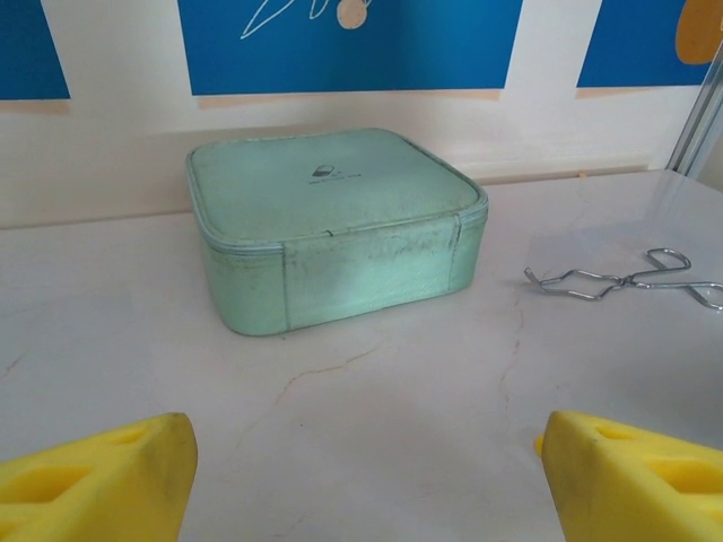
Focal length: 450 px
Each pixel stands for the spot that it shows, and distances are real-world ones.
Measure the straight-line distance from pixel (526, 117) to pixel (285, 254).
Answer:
Approx. 49.7 cm
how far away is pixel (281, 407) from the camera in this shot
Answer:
Approx. 30.9 cm
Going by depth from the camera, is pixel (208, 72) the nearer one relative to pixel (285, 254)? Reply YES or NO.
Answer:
NO
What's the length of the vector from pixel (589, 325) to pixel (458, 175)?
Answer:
Approx. 18.5 cm
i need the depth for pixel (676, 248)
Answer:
Approx. 52.3 cm
